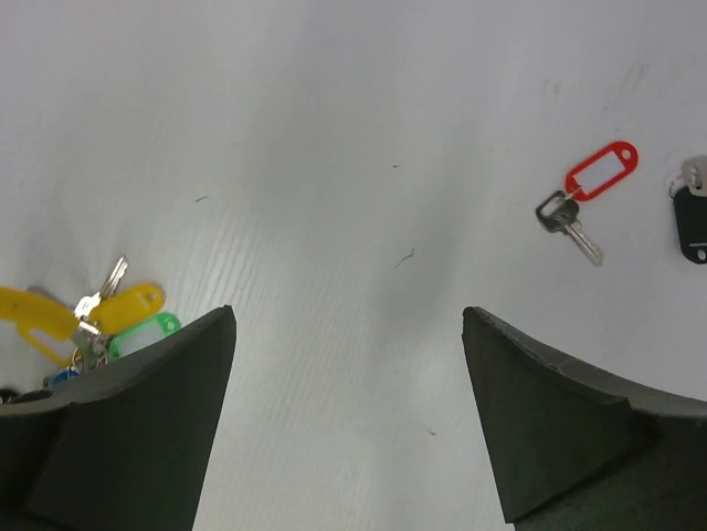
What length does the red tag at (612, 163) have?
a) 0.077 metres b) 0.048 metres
b)
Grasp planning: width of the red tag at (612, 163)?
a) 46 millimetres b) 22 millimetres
b)
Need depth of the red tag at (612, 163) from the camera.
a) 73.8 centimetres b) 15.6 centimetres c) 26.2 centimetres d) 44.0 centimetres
c)
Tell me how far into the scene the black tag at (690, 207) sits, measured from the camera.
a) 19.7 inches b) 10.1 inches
b)
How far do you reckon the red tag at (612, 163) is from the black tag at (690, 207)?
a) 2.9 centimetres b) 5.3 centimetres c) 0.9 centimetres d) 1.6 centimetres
b)
